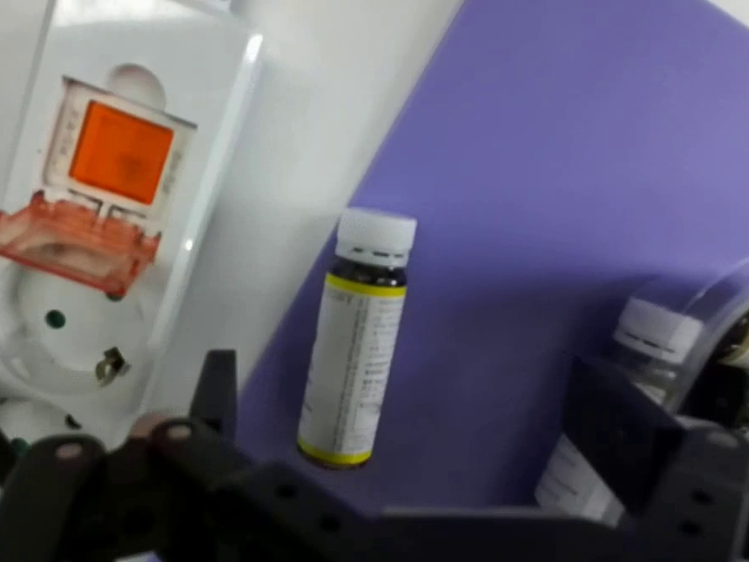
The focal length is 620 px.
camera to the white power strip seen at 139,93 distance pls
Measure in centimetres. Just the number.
14.5
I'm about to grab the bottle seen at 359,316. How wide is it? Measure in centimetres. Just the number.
2.3
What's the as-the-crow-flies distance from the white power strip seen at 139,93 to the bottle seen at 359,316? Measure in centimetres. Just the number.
8.2
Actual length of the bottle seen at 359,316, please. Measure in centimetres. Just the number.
7.7
